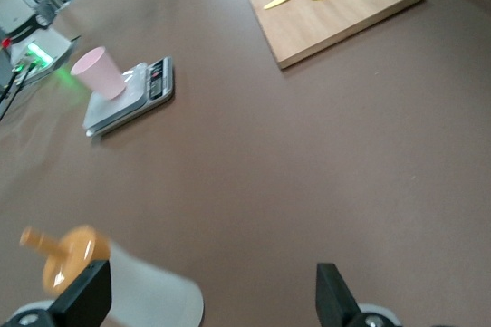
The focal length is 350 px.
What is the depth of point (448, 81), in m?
0.41
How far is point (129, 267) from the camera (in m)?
0.31
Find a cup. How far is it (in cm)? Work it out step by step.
Pixel: (100, 72)
Edge pixels: (84, 55), (113, 98)
Size in pixels = √((113 − 84)² + (98 − 55)²) = 52 px
True size ≈ 9.9 cm
Distance from the camera = focal length × true size ÷ size in pixels = 350 × 9.9 ÷ 52 = 66.6 cm
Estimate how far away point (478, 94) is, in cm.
38.1
